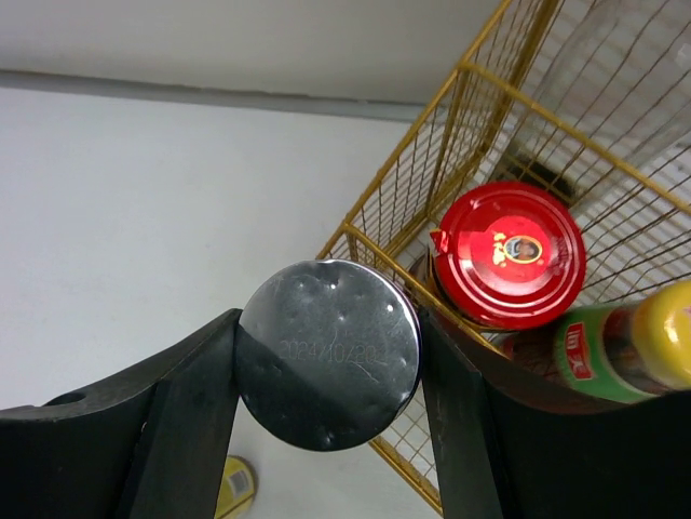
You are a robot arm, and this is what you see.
Query: For my lab report, what is the width of the silver cap at (x=326, y=353) (mm)? A rough figure will do.
Result: 55 millimeters.
Query: Please estimate how far the yellow cap at (x=672, y=333) lies from the red-capped jar at (x=507, y=254). Report lengths in mm. A rough figure will do.
Result: 70 millimeters.
Query: What's the depth to the yellow cap at (x=672, y=333) (mm)? A rough figure will do.
Result: 120 millimeters.
